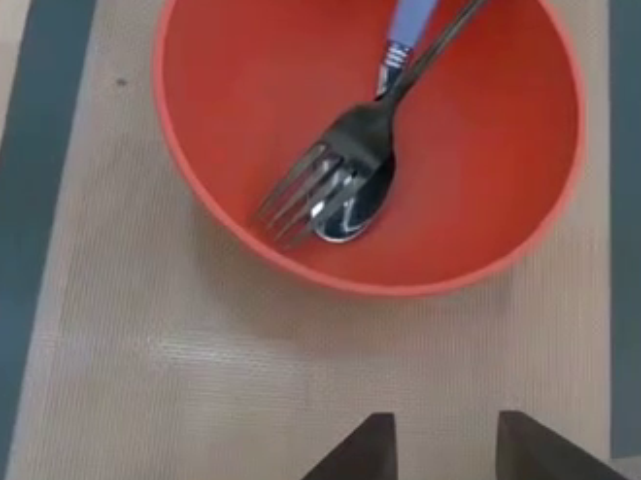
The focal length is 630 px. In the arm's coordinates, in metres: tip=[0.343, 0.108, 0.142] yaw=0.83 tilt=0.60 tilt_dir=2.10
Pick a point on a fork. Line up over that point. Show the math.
Fork: pixel (331, 171)
Where the gripper would land: (344, 452)
Error right in the picture ≈ -0.011 m
Error up in the picture ≈ 0.109 m
Picture right, in the arm's axes = (cos(yaw), sin(yaw)) = (cos(0.83), sin(0.83)) = (0.675, 0.738)
Picture up, in the arm's axes = (-sin(yaw), cos(yaw)) = (-0.738, 0.675)
Move = error right * picture right + error up * picture up = -0.011 * (0.675, 0.738) + 0.109 * (-0.738, 0.675) = (-0.088, 0.065) m
New position = tip + move = (0.343, 0.108) + (-0.088, 0.065) = (0.255, 0.173) m
Distance to move = sqrt((-0.088)^2 + 0.065^2) = 0.109 m
Lined up already (within 0.02 m)? 0.109 >= 0.02, so no
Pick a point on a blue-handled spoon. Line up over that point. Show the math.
Blue-handled spoon: pixel (414, 16)
Where the gripper would land: (344, 452)
Error right in the picture ≈ 0.016 m
Error up in the picture ≈ 0.162 m
Picture right, in the arm's axes = (cos(yaw), sin(yaw)) = (cos(0.83), sin(0.83)) = (0.675, 0.738)
Picture up, in the arm's axes = (-sin(yaw), cos(yaw)) = (-0.738, 0.675)
Move = error right * picture right + error up * picture up = 0.016 * (0.675, 0.738) + 0.162 * (-0.738, 0.675) = (-0.109, 0.121) m
New position = tip + move = (0.343, 0.108) + (-0.109, 0.121) = (0.234, 0.229) m
Distance to move = sqrt((-0.109)^2 + 0.121^2) = 0.163 m
Lined up already (within 0.02 m)? 0.163 >= 0.02, so no
